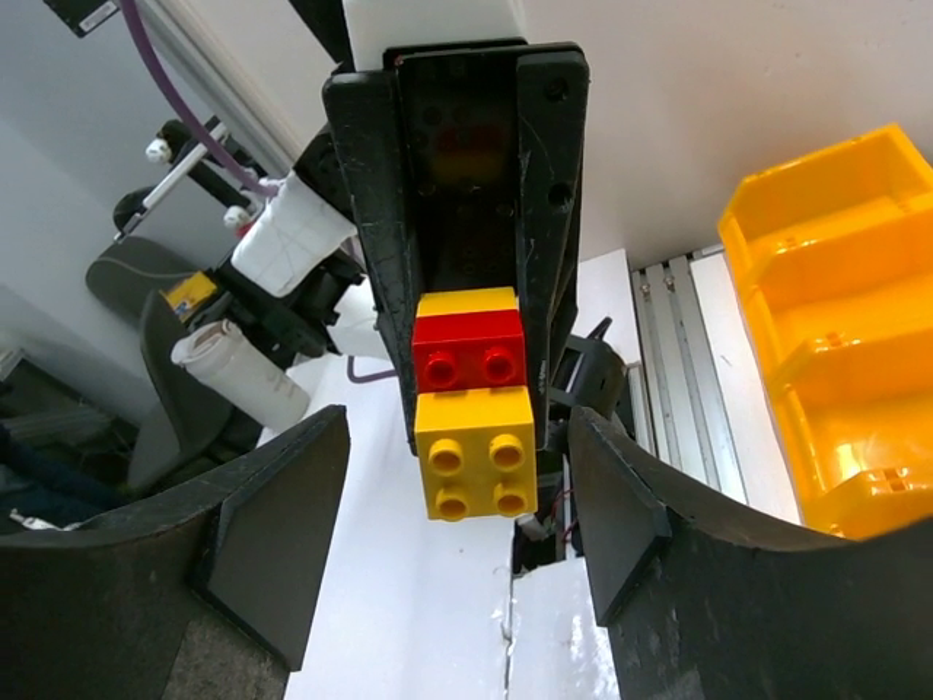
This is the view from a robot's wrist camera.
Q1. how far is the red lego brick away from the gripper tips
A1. 2.1 cm.

